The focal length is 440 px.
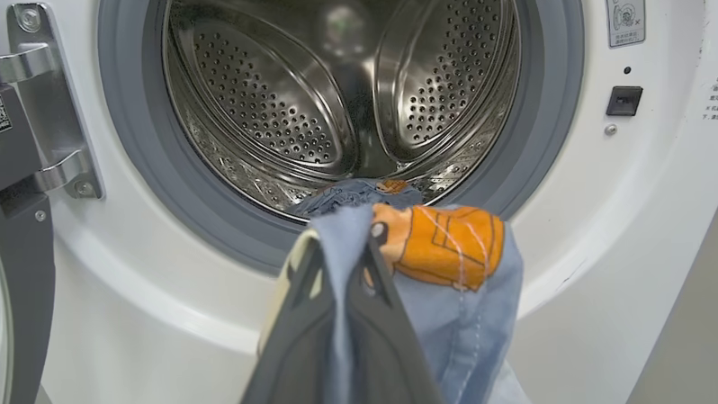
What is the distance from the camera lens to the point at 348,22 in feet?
1.802

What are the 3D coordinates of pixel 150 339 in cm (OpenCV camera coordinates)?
(-17.7, 11.7, 38.1)

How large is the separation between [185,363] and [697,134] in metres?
0.448

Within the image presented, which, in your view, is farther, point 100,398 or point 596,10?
point 100,398

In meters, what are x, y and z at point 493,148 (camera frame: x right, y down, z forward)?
(0.112, -0.044, 0.363)

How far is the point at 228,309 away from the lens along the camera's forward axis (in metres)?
0.393

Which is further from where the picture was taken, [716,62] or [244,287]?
[244,287]

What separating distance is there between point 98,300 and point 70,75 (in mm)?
182

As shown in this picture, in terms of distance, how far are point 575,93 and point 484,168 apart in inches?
3.70

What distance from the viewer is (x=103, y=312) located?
363mm

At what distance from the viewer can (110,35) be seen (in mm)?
266

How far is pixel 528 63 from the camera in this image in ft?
1.029

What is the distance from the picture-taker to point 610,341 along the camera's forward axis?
413 mm

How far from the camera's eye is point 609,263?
14.26 inches

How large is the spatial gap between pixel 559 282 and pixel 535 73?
0.176 meters

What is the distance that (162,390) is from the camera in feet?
1.351

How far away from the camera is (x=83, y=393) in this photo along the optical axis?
16.04 inches

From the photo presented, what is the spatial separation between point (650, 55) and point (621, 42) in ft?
0.080

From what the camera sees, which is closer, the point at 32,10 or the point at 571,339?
the point at 32,10

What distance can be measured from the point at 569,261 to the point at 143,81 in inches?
14.00

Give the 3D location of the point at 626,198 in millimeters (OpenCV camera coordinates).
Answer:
(208, -2, 342)
